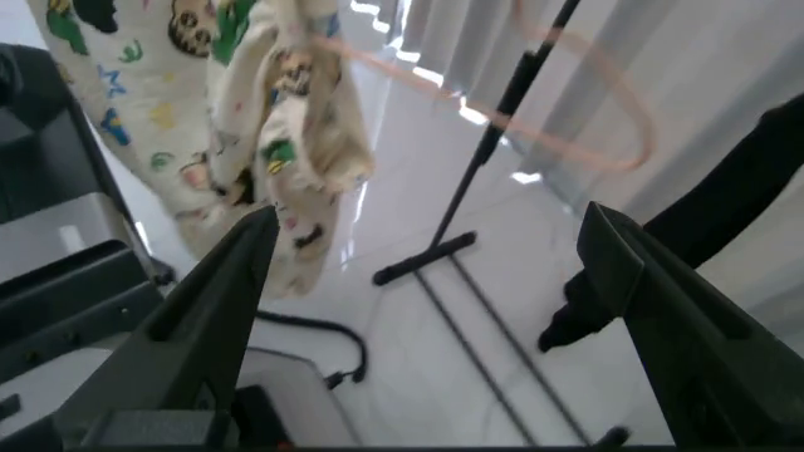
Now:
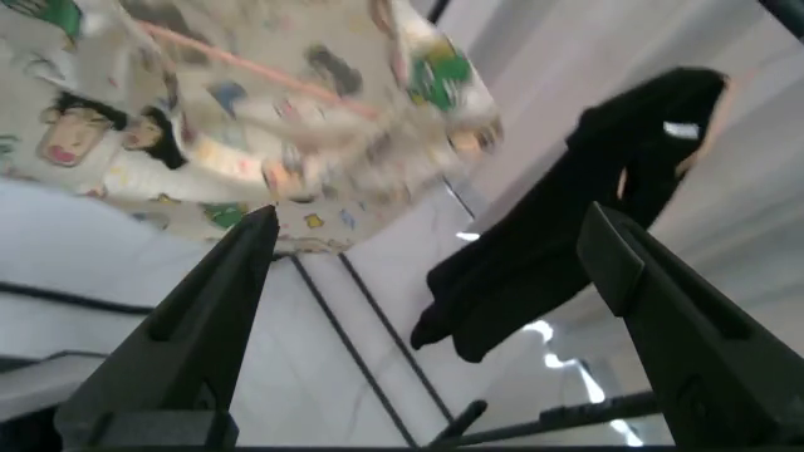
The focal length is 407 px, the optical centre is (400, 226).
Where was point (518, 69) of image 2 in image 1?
[637, 73]
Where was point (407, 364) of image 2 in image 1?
[535, 382]
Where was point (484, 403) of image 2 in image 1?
[625, 432]
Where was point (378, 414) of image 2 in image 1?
[510, 434]
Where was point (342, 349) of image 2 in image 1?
[468, 365]
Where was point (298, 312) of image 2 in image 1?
[424, 327]
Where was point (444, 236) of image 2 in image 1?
[563, 253]
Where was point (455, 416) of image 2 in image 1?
[594, 443]
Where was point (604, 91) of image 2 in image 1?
[747, 80]
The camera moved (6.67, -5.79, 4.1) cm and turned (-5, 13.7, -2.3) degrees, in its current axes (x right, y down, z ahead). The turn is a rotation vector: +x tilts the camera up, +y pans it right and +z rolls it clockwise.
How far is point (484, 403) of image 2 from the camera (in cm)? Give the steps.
In image 1: (625, 432)
Lens distortion: small
Corrected for the turn = (625, 432) rotated by (5, -13.7, 2.3) degrees = (499, 379)
Disparity in y = 379 - 403 = -24 px
Pixels from centre = 379 - 226 = 153 px
Depth = (focal length * move down - pixels from centre * move ahead) / disparity = (407 * (-5.79) - 153 * 4.1) / (-24) = (-2356.53 - 627.3) / (-24) = -2983.83 / (-24) = 124.3 cm
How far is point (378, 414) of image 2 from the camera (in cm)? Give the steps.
In image 1: (510, 434)
Lens distortion: small
Corrected for the turn = (510, 434) rotated by (5, -13.7, 2.3) degrees = (401, 387)
Disparity in y = 387 - 414 = -27 px
Pixels from centre = 387 - 226 = 161 px
Depth = (focal length * move down - pixels from centre * move ahead) / disparity = (407 * (-5.79) - 161 * 4.1) / (-27) = (-2356.53 - 660.1) / (-27) = -3016.63 / (-27) = 111.7 cm
